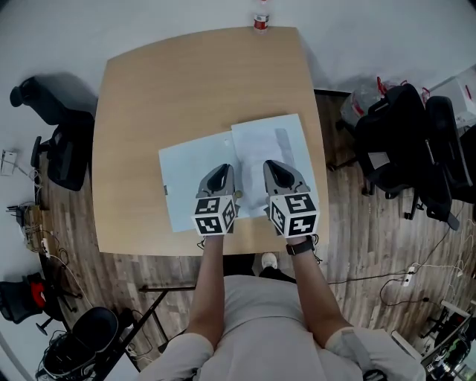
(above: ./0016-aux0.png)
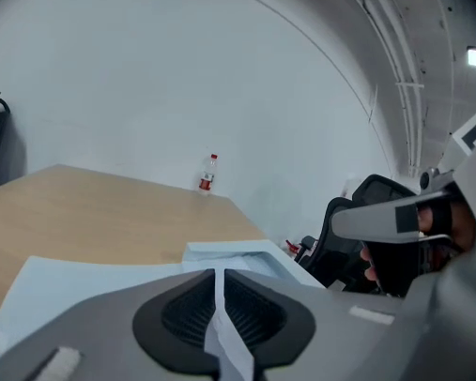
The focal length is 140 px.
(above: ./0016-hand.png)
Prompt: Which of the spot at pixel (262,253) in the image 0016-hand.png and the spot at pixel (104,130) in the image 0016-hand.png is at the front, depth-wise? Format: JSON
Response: {"value": "spot at pixel (262,253) in the image 0016-hand.png"}

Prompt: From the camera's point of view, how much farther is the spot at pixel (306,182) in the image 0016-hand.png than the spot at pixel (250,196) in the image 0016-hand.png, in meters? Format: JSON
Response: {"value_m": 0.21}

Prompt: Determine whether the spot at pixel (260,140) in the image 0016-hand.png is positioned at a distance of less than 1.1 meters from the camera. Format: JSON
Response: {"value": true}

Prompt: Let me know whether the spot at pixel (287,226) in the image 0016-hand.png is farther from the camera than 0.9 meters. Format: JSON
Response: {"value": true}

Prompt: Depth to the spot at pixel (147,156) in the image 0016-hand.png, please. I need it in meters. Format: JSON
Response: {"value_m": 0.62}

